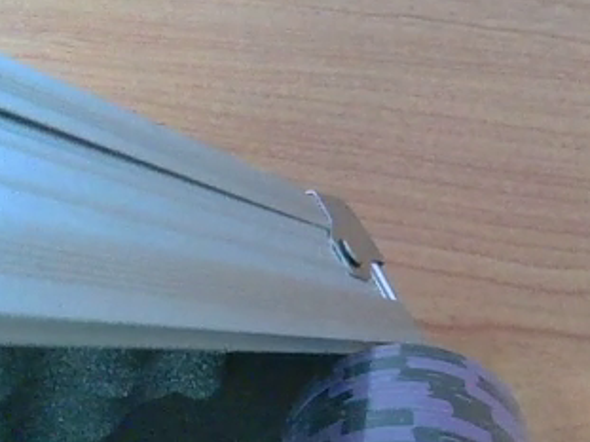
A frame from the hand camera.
Prompt: What's the z-distance of the surface at (334, 397) from the camera?
Response: 10.5 centimeters.

Prompt: What's the z-distance of the surface at (543, 215) from the camera?
Response: 16.7 centimeters.

Prompt: What's the z-distance of the surface at (342, 78) from the camera?
Response: 21.4 centimeters.

Prompt: What's the z-distance of the surface at (312, 10) from the camera?
Response: 22.9 centimeters.

Prompt: What's the z-distance of the surface at (12, 42) from the camera?
Response: 31.3 centimeters.

